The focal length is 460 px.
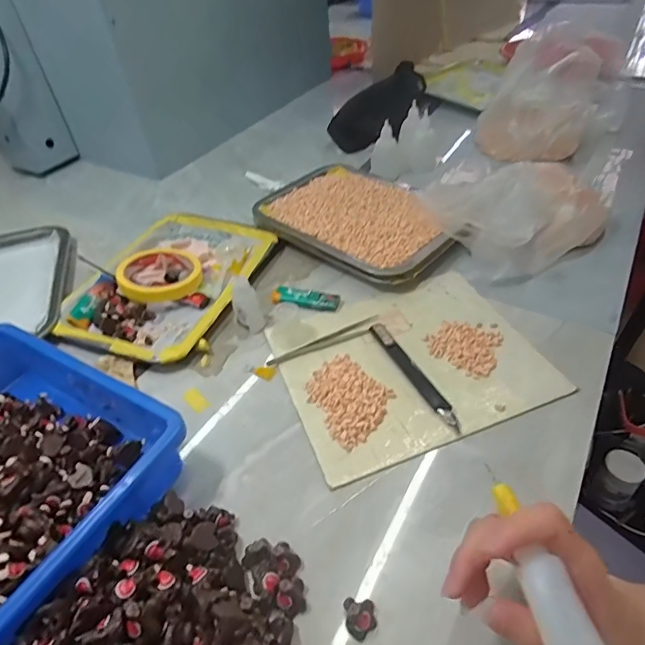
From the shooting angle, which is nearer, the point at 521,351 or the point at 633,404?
the point at 521,351

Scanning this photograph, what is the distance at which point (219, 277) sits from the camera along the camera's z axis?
22.17 inches

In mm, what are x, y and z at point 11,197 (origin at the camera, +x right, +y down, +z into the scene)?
(-513, -206, 760)

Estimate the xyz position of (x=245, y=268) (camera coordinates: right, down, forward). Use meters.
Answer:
(-0.099, -0.069, 0.587)

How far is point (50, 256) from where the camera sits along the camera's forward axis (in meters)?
0.631

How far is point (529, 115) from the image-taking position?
2.270ft

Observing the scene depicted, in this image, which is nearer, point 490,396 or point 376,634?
point 376,634

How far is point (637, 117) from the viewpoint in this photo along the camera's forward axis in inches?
31.23

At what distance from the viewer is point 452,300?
0.508m

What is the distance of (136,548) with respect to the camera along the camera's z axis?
0.988 ft

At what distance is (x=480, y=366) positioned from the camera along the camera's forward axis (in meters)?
0.442

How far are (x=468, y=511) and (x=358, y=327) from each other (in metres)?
0.214

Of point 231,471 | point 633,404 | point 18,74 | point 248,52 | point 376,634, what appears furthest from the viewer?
point 248,52

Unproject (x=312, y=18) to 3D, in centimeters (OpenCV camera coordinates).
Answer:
(-1.7, -51.1, 77.0)

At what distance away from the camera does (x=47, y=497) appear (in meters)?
0.343

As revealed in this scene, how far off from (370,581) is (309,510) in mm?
68

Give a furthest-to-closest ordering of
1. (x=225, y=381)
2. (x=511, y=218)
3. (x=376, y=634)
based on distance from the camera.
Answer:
(x=511, y=218) → (x=225, y=381) → (x=376, y=634)

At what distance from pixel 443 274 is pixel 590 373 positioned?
188 mm

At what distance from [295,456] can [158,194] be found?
0.529m

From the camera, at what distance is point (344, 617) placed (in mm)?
301

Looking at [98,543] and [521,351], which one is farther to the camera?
[521,351]

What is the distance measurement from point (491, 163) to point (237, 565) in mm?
723

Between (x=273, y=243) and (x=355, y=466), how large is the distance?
31.9 centimetres
